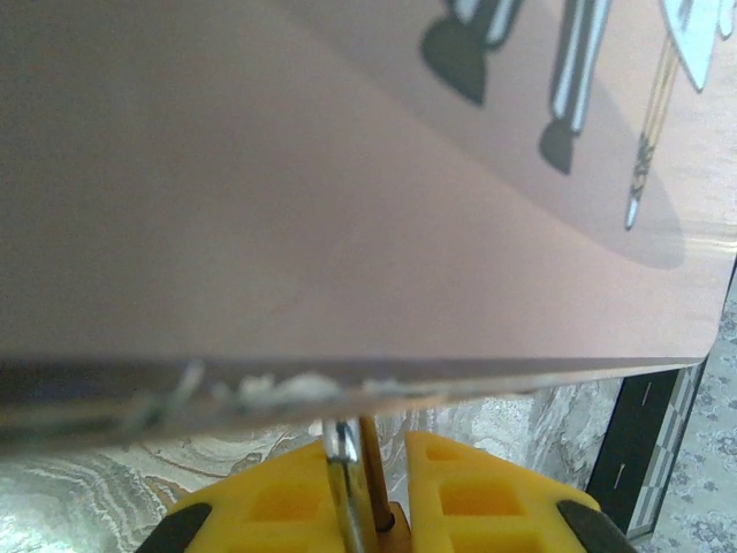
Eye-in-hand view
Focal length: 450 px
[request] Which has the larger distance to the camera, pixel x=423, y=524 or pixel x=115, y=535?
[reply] Pixel x=115, y=535 is further.
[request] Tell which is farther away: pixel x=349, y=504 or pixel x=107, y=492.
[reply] Pixel x=107, y=492 is deeper.
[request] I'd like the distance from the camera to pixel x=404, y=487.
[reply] The camera is 6.4 cm from pixel x=404, y=487.
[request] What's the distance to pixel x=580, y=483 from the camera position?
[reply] About 40.1 cm from the camera.
